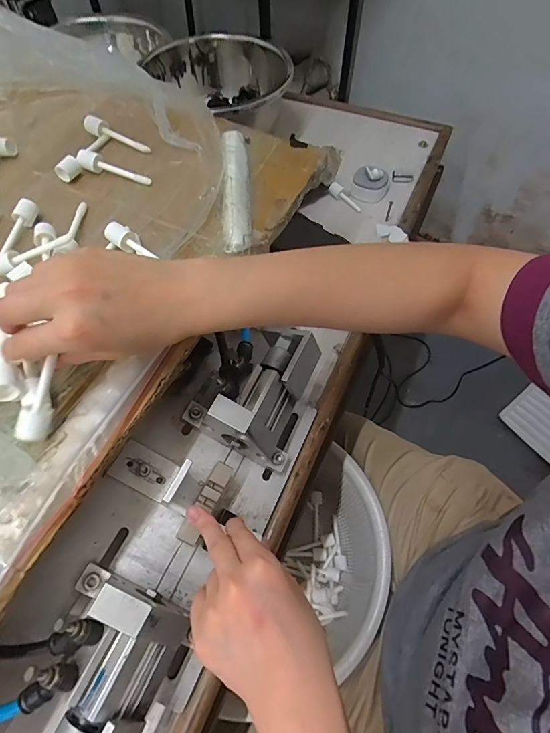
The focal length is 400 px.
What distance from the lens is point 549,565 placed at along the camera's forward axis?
230 mm

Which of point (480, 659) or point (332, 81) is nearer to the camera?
point (480, 659)

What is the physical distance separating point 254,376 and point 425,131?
2.153 ft

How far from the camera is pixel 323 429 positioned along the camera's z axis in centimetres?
43.1

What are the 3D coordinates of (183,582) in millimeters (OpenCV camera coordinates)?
(-78, 184, 338)

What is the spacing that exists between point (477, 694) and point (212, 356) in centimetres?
33.1

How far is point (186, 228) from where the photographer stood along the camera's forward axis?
39.0cm

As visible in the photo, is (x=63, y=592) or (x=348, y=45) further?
(x=348, y=45)

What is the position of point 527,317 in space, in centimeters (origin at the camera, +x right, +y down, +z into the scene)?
(16.6, -3.2, 26.1)

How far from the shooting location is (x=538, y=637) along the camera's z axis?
0.706 ft

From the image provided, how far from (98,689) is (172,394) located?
0.23 m

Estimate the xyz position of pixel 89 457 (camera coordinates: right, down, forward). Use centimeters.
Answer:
(-12.2, 6.0, 26.1)

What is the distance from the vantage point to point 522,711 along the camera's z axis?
20.0cm

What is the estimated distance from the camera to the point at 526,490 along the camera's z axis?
4.101ft

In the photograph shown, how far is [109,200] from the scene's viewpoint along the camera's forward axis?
41.8 centimetres

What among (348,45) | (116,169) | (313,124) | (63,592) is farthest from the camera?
(348,45)

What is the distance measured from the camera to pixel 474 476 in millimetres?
543

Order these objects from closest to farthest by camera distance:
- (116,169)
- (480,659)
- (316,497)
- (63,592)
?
(480,659)
(63,592)
(116,169)
(316,497)

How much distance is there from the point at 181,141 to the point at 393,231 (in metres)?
0.32

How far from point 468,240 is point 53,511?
1518 mm

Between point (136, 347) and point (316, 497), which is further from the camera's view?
point (316, 497)

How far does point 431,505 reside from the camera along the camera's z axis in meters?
0.52
